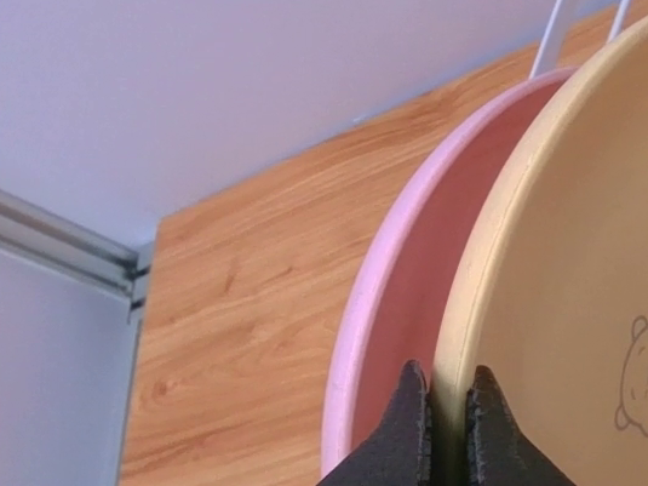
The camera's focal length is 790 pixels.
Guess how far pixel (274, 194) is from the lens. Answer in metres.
That's 0.58 m.
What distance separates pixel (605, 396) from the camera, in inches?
6 in from the camera.
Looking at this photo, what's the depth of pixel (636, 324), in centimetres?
Approximately 17 cm.
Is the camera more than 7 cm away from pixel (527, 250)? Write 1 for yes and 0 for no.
1
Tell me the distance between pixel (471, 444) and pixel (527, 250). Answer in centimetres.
They're about 6 cm apart.
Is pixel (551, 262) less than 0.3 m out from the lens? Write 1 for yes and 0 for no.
1
